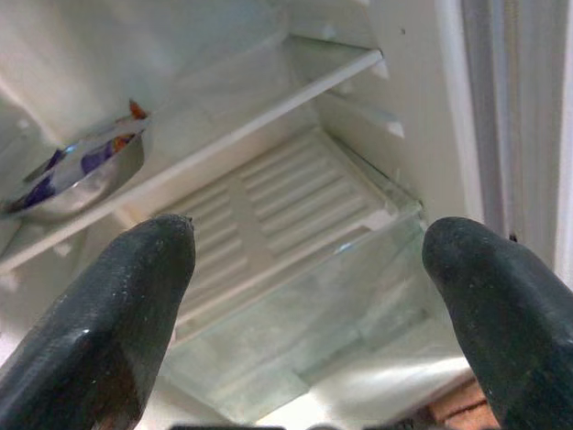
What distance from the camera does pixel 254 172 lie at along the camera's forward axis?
58.8 centimetres

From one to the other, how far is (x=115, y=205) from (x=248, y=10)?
1.104 ft

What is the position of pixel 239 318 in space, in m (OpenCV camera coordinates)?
(-0.054, 0.121, 0.435)

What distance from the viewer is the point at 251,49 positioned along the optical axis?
1.066 feet

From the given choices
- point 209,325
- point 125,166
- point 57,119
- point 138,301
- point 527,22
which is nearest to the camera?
point 138,301

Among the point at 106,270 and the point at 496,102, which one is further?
the point at 496,102

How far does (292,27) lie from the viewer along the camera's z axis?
1.502 ft

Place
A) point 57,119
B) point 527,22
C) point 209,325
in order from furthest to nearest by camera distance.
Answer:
point 57,119 → point 209,325 → point 527,22

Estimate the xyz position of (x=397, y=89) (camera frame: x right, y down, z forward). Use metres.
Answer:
(0.100, -0.113, 0.332)

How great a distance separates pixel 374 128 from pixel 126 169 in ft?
0.868

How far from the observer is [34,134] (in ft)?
1.581

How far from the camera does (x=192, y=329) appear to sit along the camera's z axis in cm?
41.7

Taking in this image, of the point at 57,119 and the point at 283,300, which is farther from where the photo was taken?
the point at 57,119

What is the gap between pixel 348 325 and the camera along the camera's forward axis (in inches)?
20.27

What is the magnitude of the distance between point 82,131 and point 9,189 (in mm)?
162

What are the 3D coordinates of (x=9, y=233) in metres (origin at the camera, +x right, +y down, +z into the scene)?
(-0.249, 0.017, 0.336)

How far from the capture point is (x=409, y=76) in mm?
306

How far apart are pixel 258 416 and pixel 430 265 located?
53.8 cm

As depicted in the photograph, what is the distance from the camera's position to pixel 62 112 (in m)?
0.500

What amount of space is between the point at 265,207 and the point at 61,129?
29.8 cm

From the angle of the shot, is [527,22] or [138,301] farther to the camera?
[527,22]

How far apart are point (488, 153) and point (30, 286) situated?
0.414m

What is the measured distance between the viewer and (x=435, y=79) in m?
0.278
